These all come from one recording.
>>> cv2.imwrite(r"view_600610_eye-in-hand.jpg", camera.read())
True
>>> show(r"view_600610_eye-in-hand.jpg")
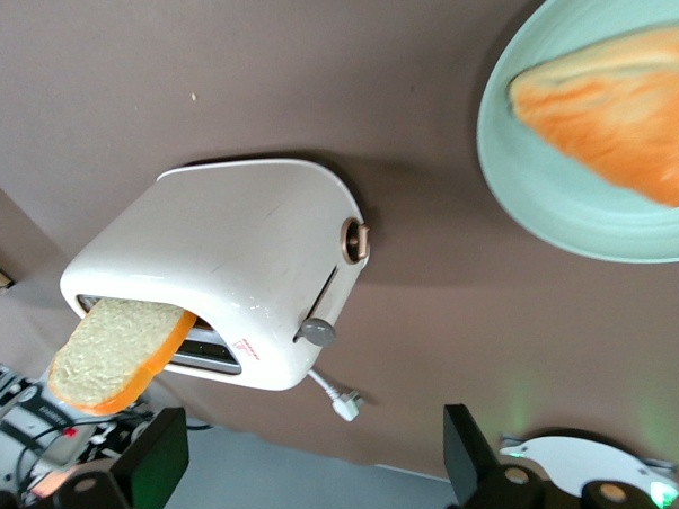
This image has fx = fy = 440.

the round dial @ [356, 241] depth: 0.361 m
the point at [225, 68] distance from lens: 0.348 m
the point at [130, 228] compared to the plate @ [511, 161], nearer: the plate @ [511, 161]
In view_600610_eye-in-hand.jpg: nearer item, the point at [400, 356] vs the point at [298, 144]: the point at [298, 144]
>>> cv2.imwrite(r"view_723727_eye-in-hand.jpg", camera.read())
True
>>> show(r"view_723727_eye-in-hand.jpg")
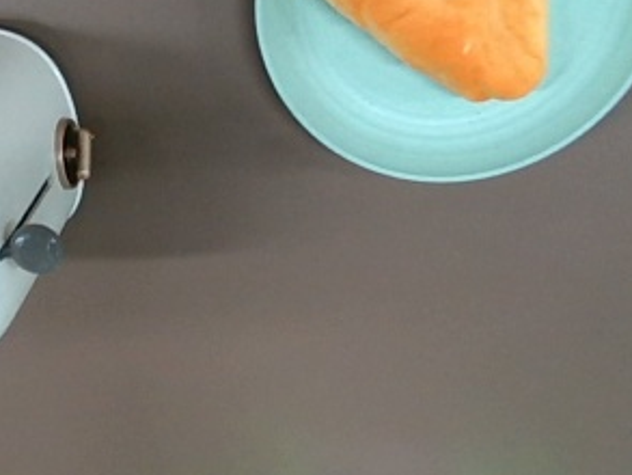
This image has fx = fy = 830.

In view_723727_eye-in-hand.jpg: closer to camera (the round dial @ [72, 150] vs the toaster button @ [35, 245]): the toaster button
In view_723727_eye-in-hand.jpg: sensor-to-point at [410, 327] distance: 0.563 m
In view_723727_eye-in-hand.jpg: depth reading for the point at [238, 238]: 0.527 m
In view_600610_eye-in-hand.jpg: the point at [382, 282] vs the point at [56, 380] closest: the point at [56, 380]
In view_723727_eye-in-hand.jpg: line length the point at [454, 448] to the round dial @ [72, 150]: 0.349 m
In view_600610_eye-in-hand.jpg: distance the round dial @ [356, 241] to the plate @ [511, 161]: 0.133 m
